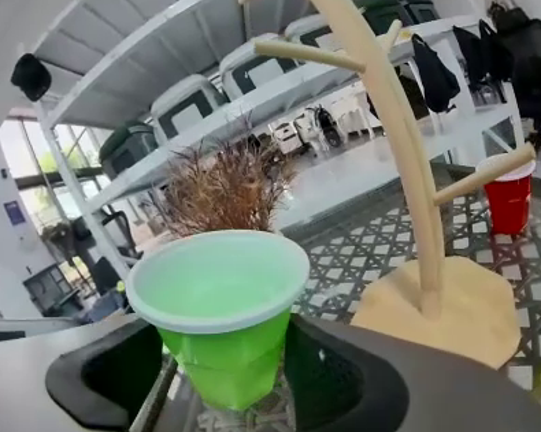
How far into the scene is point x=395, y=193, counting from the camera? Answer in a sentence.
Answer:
Point x=395, y=193 sits about 45.0 cm away.
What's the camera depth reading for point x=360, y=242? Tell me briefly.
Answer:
Depth: 36.3 cm.
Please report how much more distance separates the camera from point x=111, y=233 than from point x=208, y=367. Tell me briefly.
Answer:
Approximately 112.5 cm.
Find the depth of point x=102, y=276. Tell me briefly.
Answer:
Depth: 114.2 cm.
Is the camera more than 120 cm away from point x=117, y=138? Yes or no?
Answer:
No.
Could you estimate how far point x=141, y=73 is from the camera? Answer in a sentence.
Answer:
I'd estimate 68.7 cm.
